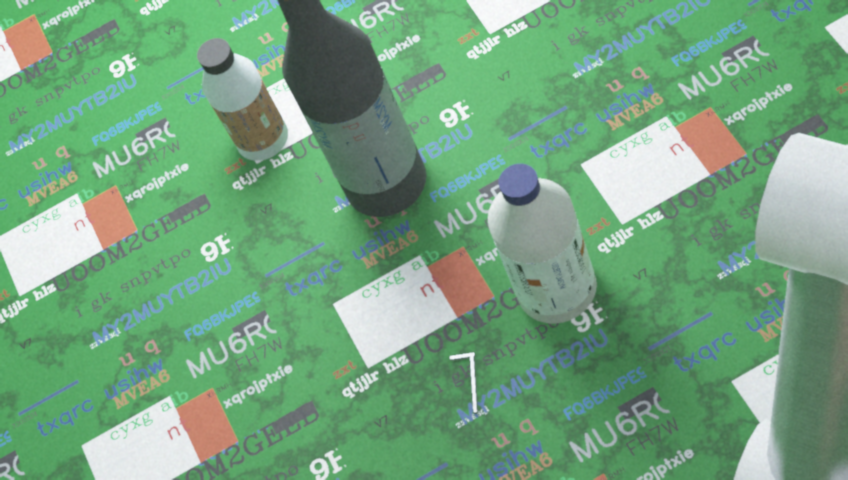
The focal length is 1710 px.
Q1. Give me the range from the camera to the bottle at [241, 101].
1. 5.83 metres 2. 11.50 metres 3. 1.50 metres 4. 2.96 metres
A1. 3.

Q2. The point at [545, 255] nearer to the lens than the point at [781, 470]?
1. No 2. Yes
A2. 1.

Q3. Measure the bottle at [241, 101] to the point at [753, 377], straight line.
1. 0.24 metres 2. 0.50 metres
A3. 2.

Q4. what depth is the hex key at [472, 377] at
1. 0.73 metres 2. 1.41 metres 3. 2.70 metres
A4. 2.

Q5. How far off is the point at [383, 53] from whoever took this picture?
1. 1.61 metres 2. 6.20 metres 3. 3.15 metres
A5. 1.

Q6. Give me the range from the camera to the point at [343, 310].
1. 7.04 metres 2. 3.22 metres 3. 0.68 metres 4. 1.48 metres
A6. 4.

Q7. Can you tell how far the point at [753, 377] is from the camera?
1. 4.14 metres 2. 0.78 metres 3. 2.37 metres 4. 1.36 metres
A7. 4.

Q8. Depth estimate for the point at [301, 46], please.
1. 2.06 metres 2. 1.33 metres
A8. 2.

